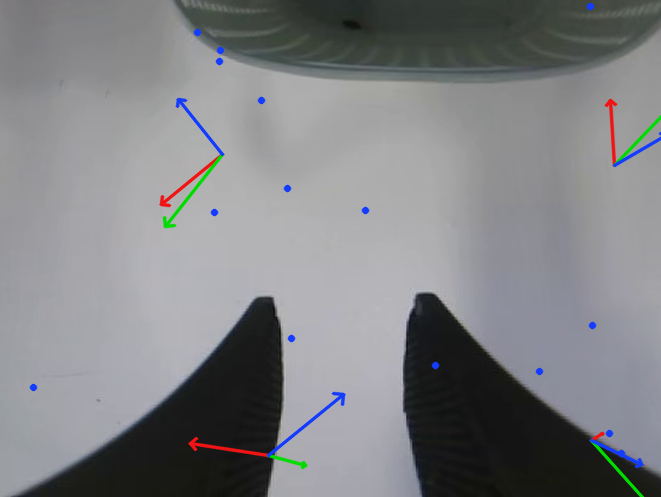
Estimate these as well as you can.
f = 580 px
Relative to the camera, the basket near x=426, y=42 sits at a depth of 9in.
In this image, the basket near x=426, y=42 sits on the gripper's right.
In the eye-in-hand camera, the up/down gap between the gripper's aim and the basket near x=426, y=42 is 1in up.
